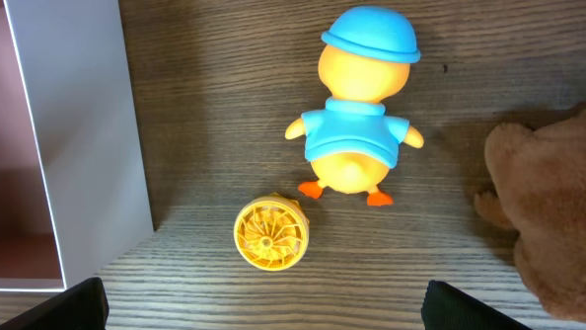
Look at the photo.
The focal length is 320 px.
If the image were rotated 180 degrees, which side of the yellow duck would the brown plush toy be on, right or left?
left
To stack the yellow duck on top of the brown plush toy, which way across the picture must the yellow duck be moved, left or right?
right
